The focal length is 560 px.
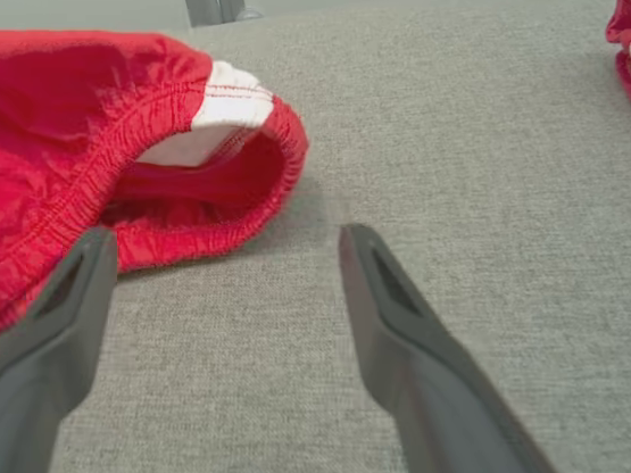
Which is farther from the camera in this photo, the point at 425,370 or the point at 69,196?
the point at 69,196

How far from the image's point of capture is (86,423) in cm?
16.9

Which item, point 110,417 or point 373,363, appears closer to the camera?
point 373,363

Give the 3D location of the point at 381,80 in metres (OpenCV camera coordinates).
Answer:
(0.032, -0.076, 0.280)

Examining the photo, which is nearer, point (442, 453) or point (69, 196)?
point (442, 453)

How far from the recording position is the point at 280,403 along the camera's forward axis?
0.563 ft

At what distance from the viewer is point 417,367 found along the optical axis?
83mm

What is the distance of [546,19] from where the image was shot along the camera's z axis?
310 millimetres

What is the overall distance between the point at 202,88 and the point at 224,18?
0.496 metres

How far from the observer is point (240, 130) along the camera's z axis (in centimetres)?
18.9

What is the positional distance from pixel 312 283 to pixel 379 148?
7.6cm

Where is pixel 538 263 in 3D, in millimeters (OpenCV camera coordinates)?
(71, 8, 199)

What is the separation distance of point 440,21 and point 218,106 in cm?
19.7

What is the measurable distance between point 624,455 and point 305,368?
8.4 centimetres

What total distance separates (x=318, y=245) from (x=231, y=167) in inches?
1.69

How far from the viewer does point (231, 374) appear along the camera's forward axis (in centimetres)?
17.8

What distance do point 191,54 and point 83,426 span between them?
0.408 ft

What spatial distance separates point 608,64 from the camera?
0.275 m

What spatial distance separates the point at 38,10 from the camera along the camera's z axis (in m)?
0.596

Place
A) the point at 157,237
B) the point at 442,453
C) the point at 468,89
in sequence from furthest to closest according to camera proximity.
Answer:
the point at 468,89, the point at 157,237, the point at 442,453

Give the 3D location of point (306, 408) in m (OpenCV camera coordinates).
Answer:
(-0.003, 0.051, 0.170)

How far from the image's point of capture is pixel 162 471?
0.160m

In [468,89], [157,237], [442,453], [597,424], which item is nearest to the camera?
[442,453]
